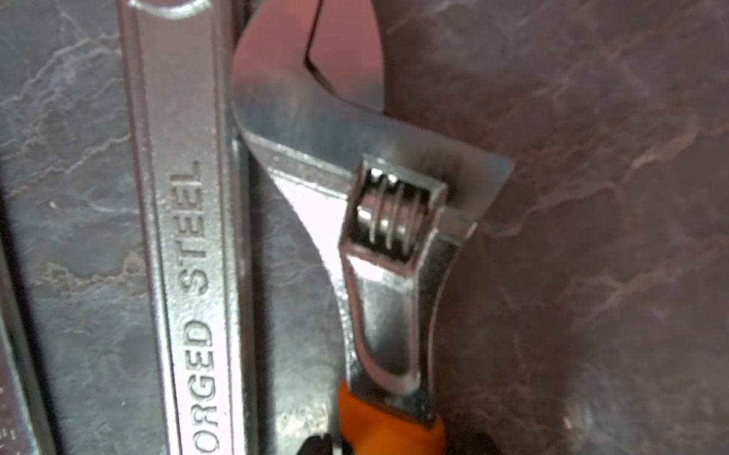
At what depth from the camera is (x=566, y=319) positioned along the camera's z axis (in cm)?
8.7

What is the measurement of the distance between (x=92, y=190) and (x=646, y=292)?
0.433 ft

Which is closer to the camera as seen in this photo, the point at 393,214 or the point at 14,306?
the point at 393,214

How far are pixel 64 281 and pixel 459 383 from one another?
0.105 m

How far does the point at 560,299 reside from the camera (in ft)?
0.283

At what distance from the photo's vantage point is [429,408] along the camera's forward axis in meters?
0.088

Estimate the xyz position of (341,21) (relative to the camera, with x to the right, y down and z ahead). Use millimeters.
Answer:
(-4, -36, 76)

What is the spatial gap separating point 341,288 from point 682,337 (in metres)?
0.074

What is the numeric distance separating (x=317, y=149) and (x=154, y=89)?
42mm

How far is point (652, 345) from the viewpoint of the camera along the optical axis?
84 millimetres

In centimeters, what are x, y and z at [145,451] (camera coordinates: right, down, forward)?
(-6.0, 5.8, 11.7)

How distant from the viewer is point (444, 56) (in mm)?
84

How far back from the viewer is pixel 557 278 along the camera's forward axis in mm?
86

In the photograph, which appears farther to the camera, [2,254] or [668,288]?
[2,254]

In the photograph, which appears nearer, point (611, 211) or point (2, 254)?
point (611, 211)

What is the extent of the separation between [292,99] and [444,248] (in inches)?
1.57

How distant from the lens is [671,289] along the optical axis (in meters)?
0.081

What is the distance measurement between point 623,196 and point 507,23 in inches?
1.60

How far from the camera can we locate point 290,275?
0.325 ft

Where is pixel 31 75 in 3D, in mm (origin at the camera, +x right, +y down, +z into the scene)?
(-81, -35, 104)

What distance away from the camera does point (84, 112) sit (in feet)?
0.339
